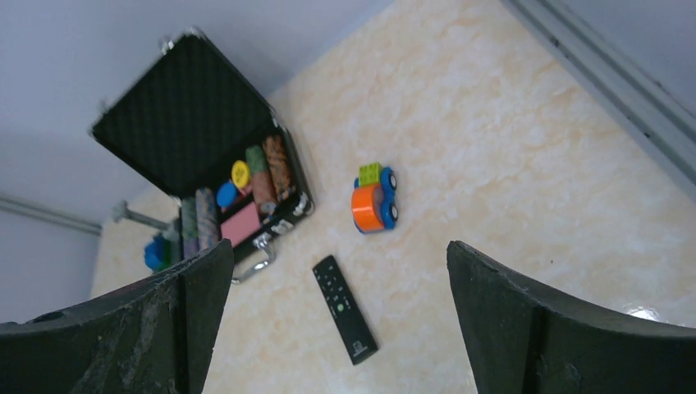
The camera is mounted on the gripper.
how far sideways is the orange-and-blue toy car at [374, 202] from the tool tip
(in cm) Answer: 3.9 cm right.
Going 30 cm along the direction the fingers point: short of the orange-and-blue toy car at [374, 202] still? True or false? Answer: false
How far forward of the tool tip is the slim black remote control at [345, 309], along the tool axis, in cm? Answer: 11.7 cm from the fingertips.
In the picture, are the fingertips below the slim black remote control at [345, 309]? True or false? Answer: False.
